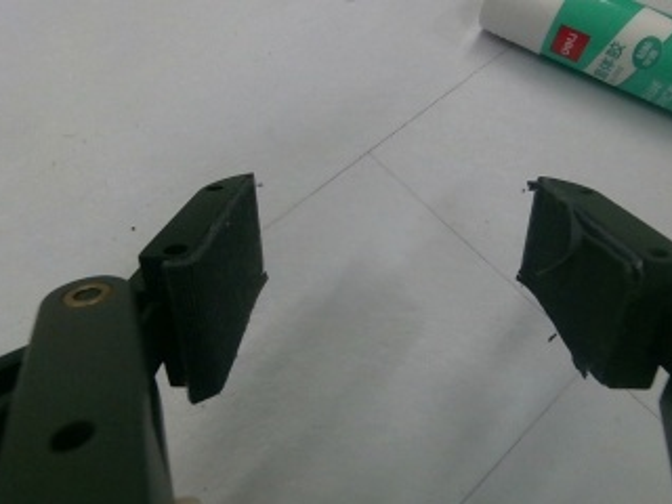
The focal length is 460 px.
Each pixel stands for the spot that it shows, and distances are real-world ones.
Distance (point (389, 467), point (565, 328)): 2.3 inches
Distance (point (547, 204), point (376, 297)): 2.3 inches
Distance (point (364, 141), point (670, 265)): 4.2 inches
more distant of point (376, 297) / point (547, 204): point (376, 297)
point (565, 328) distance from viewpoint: 3.2 inches
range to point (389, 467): 4.4 inches
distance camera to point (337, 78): 6.5 inches
